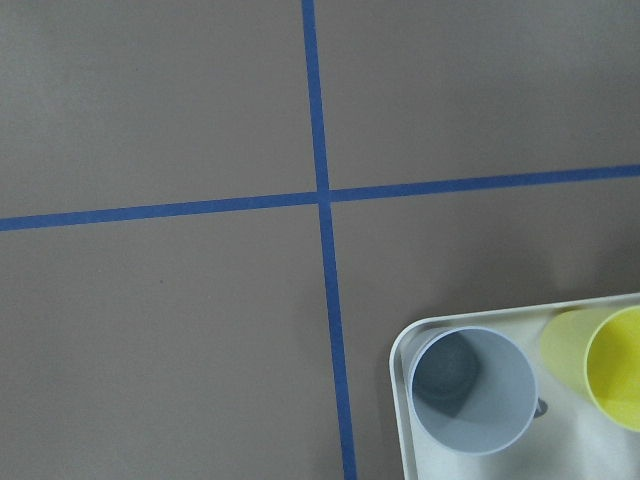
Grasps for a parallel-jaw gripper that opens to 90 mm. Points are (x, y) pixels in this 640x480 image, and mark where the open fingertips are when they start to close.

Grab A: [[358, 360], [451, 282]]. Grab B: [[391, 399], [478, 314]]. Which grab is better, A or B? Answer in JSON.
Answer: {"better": "B", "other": "slips"}

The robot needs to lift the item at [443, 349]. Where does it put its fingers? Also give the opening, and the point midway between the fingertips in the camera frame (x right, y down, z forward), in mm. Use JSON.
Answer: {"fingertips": [[418, 429], [491, 324]], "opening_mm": 90, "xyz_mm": [96, 95, 329]}

